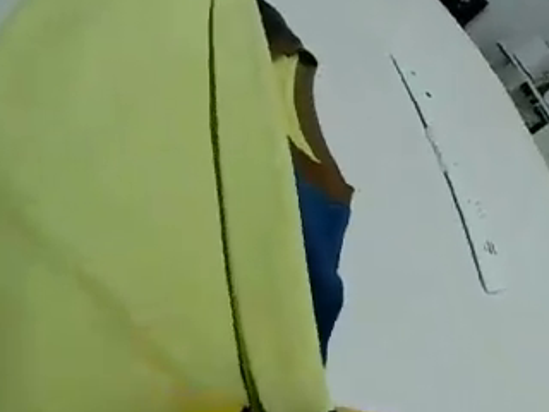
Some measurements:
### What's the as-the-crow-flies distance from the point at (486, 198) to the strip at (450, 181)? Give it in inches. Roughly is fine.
3

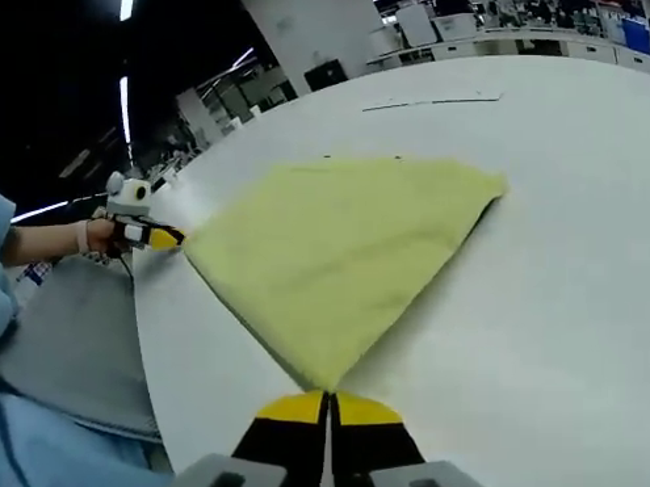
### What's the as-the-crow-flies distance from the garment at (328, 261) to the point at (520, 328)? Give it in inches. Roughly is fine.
5

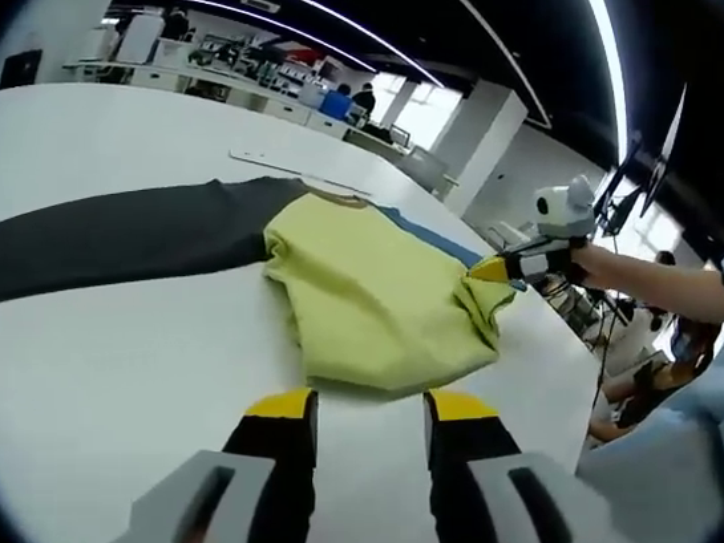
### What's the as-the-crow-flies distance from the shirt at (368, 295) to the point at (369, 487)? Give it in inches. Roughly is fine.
5

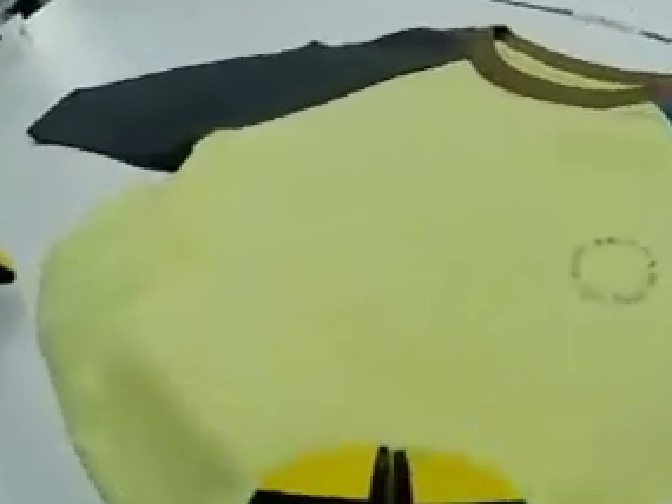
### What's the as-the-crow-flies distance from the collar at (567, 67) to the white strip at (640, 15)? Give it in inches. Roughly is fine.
4

